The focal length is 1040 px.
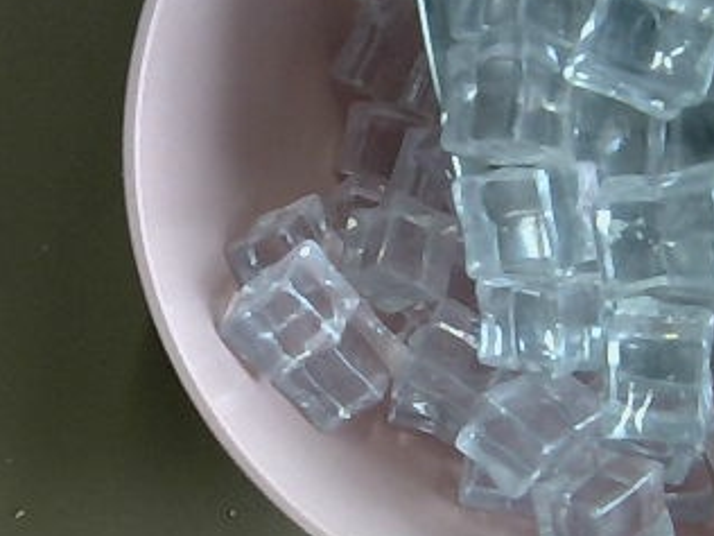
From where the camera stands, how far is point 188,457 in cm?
31.1

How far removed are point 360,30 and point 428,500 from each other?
0.398ft

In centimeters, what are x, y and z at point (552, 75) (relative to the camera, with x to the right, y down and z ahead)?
(4.0, -3.9, 22.0)

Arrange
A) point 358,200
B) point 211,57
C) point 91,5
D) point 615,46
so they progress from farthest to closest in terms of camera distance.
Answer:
1. point 91,5
2. point 358,200
3. point 211,57
4. point 615,46

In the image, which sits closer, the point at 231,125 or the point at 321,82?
the point at 231,125

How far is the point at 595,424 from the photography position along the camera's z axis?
0.745 feet

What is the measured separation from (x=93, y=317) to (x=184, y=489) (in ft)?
0.194

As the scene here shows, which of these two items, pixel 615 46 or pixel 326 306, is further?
pixel 326 306

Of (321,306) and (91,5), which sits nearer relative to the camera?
(321,306)

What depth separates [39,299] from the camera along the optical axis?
31.3cm

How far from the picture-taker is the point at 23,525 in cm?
31.2

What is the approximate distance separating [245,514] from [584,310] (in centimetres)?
13.6

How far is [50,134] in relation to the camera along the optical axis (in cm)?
31.3

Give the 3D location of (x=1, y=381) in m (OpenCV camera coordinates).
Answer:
(-0.110, 0.035, 0.313)

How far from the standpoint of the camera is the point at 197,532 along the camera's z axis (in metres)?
0.311

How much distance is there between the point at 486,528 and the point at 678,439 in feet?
0.174

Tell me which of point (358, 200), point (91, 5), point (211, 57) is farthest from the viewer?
point (91, 5)

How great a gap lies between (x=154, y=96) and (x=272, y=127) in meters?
0.056

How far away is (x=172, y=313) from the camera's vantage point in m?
0.218

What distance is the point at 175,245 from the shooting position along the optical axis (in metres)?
0.229

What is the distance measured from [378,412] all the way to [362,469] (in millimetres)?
19

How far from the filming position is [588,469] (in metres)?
0.229

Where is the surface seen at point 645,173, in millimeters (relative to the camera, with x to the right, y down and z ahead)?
(59, -19, 223)
